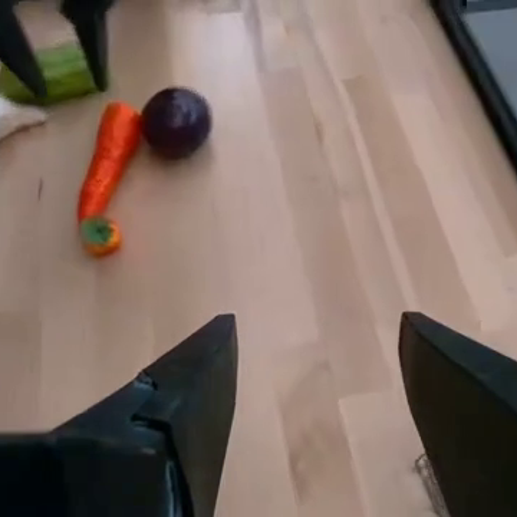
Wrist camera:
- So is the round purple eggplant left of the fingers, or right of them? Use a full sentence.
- From the hand's current position, the round purple eggplant is to the left.
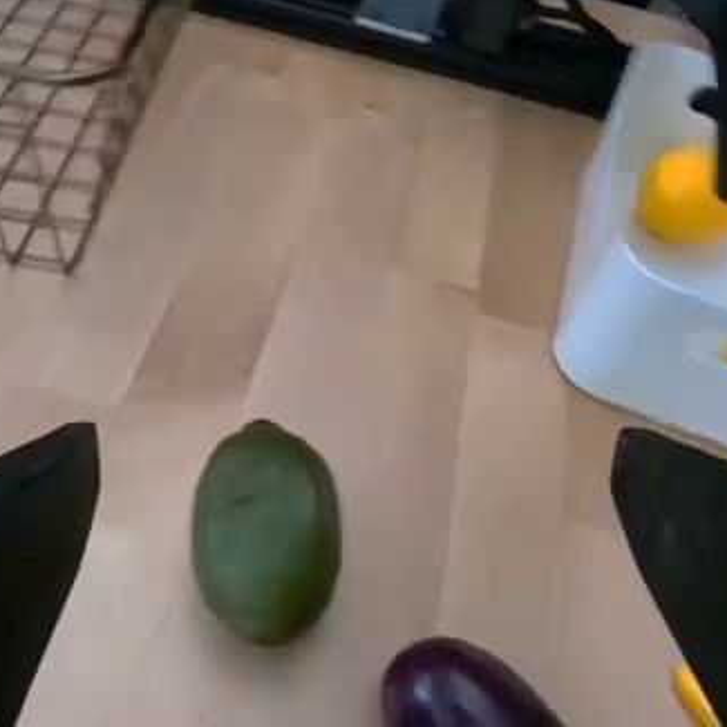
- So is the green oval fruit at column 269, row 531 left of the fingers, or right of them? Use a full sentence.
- From the hand's current position, the green oval fruit at column 269, row 531 is to the left.
